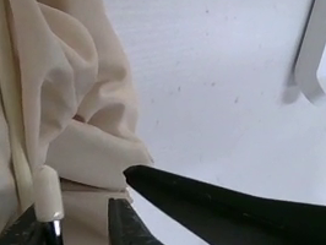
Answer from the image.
Seen from the camera, the spot at pixel 276,44 lies at a depth of 381 mm.
Seen from the camera, the spot at pixel 27,90 lies at a depth of 150 mm.
Seen from the camera, the spot at pixel 251,13 lies at a depth of 346 mm.
Seen from the camera, the spot at pixel 130,237 lies at a depth of 107 mm.
Seen from the camera, the spot at pixel 159,140 lies at a depth of 318 mm.
Seen from the camera, the spot at pixel 111,129 lies at a depth of 196 mm.
The range from the camera to the spot at pixel 211,211 is 157 mm.
